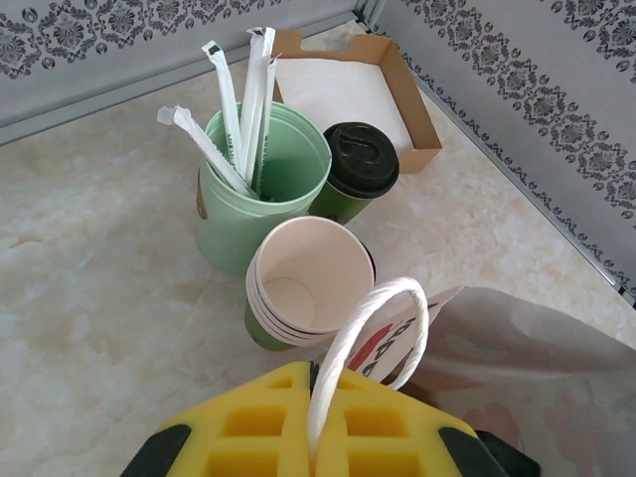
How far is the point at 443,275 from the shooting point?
50.4 cm

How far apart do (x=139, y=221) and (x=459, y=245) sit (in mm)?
405

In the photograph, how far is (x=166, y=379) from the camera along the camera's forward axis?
0.365m

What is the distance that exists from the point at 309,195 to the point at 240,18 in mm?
396

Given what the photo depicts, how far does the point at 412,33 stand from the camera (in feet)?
2.304

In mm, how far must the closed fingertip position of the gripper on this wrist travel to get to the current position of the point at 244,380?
315

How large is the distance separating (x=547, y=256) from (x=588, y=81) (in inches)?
10.00

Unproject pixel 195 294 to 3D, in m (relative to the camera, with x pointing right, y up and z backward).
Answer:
(-0.120, -0.055, -0.405)

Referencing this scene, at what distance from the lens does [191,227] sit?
0.435 metres

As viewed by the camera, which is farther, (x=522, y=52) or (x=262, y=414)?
(x=522, y=52)

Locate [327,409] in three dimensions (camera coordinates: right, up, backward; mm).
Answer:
(3, -29, -68)

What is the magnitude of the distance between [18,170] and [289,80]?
0.355 m

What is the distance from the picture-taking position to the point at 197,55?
554mm

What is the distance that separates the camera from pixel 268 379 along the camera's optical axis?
8.2 centimetres

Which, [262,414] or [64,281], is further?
[64,281]

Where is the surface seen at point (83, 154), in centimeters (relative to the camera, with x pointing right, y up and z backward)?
(-25.6, 9.8, -43.5)

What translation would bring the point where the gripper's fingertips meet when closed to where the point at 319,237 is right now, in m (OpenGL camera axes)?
(0.006, 0.038, -0.219)

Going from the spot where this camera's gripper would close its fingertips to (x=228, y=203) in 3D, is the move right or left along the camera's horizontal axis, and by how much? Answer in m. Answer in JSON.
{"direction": "left", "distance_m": 0.066}

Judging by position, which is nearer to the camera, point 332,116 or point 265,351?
point 265,351

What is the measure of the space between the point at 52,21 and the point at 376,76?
430 millimetres

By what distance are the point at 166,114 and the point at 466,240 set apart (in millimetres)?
428

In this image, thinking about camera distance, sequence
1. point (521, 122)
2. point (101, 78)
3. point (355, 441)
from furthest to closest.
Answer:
point (521, 122)
point (101, 78)
point (355, 441)

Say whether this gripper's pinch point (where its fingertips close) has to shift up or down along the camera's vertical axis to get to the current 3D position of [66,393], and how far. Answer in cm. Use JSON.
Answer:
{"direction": "down", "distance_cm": 9.8}

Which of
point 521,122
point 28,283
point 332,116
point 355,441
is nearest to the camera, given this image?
point 355,441

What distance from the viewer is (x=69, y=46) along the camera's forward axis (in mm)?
423

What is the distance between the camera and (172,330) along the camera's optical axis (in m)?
0.384

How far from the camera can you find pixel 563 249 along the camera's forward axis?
23.17 inches
